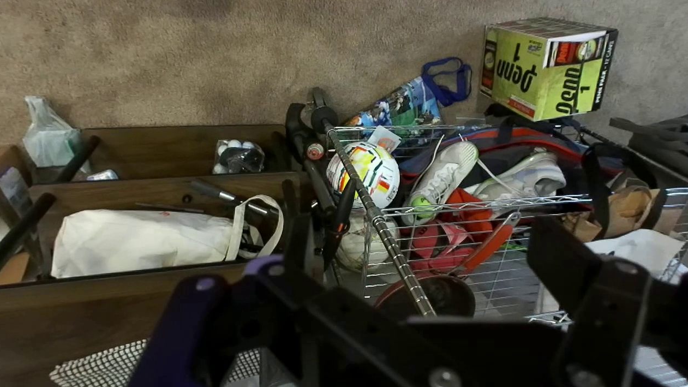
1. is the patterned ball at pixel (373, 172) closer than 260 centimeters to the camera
yes
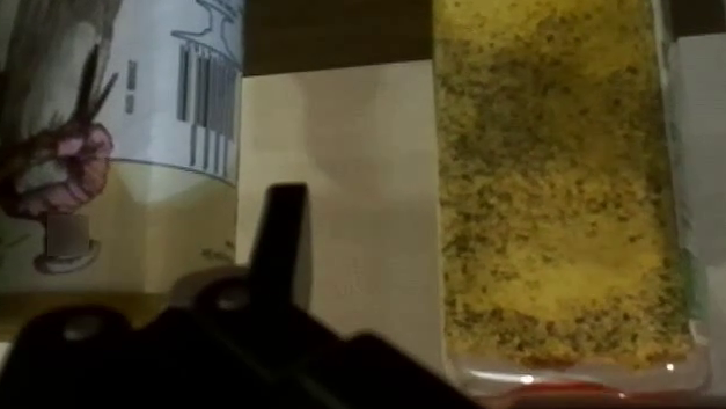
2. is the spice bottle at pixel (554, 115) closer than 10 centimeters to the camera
no
